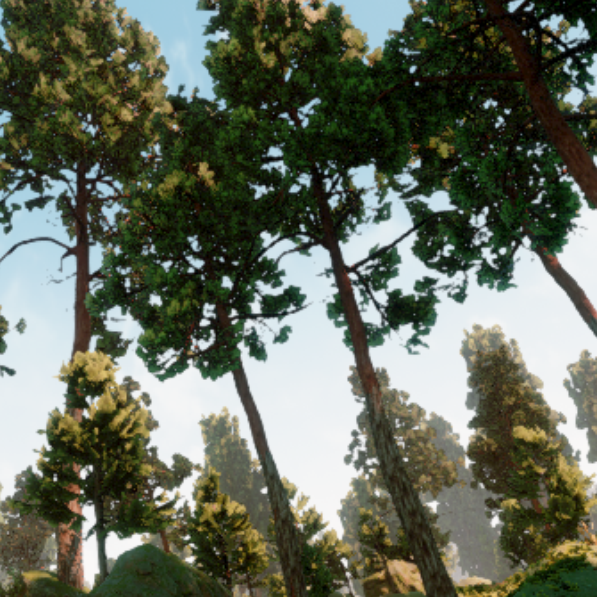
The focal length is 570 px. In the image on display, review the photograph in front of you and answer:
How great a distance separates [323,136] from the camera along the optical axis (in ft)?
69.5

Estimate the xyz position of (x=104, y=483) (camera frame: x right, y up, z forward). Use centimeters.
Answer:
(-972, -922, 2665)

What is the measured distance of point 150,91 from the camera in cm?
4308

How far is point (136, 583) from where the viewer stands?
70.8 feet

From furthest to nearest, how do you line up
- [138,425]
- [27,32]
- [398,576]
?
[398,576] > [27,32] > [138,425]

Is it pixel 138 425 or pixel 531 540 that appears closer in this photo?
pixel 138 425

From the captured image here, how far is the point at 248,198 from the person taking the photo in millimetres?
20503

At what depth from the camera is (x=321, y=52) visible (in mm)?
23862

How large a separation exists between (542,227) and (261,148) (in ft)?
31.7

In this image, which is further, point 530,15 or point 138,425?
point 138,425

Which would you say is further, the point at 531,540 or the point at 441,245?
the point at 531,540

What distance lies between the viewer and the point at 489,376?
202 feet

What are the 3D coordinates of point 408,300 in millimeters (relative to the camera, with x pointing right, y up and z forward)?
(4227, -148, 23980)

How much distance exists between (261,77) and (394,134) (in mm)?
6232

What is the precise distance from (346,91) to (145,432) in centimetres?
1925

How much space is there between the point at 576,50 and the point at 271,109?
421 inches

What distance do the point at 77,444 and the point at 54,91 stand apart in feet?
73.5

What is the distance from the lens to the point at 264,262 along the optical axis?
78.6 feet

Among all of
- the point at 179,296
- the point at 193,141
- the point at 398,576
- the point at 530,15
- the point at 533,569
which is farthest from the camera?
the point at 398,576

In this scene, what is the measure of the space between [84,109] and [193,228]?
23728 mm

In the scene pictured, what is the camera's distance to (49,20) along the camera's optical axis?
4665 centimetres

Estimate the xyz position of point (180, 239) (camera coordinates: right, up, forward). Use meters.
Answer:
(-4.37, 2.09, 20.36)

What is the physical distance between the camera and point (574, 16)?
65.6ft
